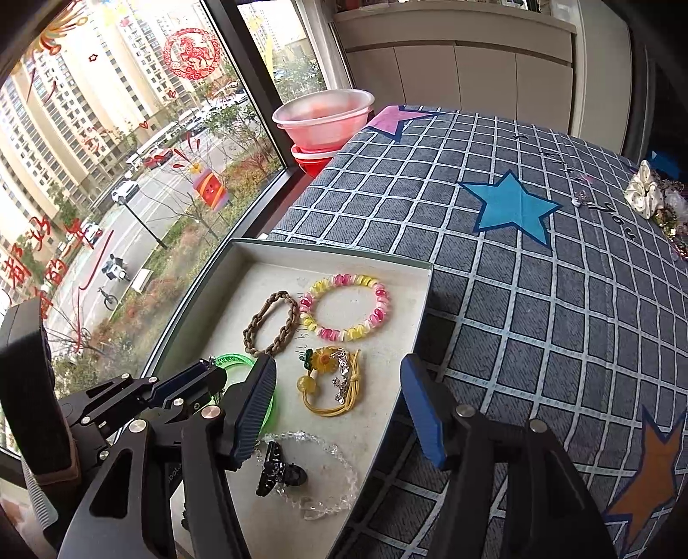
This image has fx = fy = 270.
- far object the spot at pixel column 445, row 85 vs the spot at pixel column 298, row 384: The spot at pixel column 445, row 85
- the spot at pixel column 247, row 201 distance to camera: 103 cm
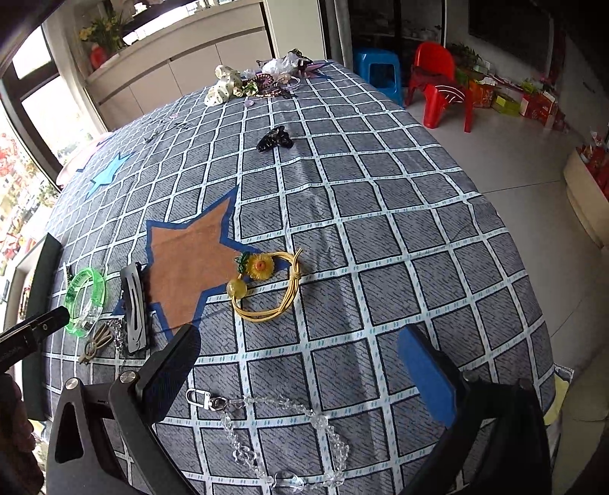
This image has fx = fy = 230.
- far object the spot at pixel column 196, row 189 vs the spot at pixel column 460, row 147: The spot at pixel column 460, row 147
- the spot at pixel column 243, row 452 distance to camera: 10 cm
